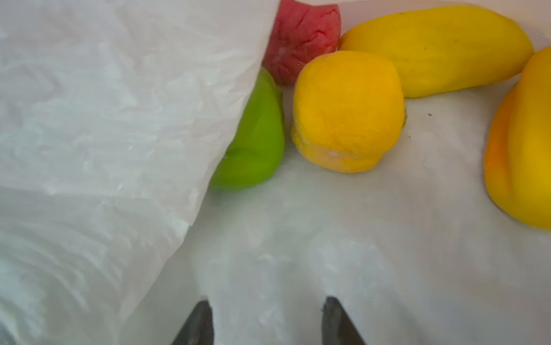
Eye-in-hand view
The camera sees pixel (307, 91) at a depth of 17 cm.
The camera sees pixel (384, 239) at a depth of 18 cm.
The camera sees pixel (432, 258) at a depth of 18 cm.
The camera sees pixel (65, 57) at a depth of 8 cm.
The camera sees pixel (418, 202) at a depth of 19 cm.
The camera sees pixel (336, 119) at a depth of 16 cm.
